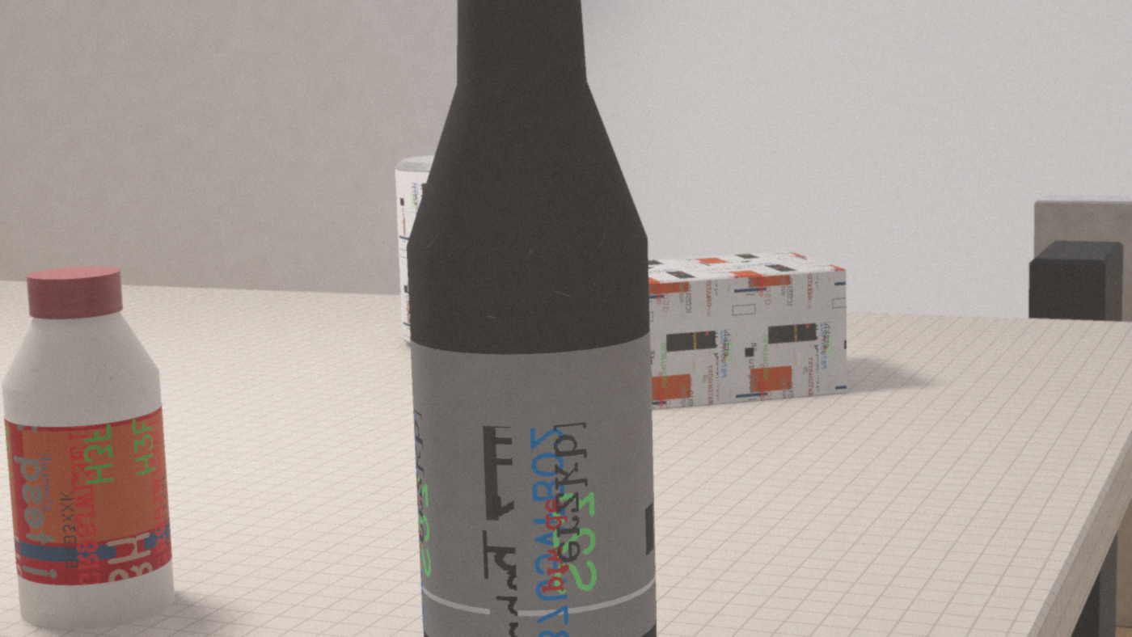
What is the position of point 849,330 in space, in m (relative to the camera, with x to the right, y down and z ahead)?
(0.170, 0.007, 1.104)

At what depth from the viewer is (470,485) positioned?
44.3cm

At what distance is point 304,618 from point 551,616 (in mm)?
183

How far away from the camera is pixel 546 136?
1.429 ft

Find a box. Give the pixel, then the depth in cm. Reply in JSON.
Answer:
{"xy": [745, 329], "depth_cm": 90.7}

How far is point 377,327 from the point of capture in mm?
1163

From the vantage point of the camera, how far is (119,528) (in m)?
0.600

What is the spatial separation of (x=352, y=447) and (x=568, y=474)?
1.365 ft

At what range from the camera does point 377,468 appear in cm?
80.3

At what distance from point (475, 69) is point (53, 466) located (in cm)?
23.4

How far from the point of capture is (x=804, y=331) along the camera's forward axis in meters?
0.915

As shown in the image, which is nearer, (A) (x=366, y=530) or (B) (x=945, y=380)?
(A) (x=366, y=530)

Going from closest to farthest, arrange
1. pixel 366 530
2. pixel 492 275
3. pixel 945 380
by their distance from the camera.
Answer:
pixel 492 275, pixel 366 530, pixel 945 380

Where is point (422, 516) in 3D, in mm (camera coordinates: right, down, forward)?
(-36, 49, 460)

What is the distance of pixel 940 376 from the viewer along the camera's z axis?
0.962 metres

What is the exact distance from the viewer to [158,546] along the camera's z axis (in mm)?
614

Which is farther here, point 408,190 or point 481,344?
point 408,190
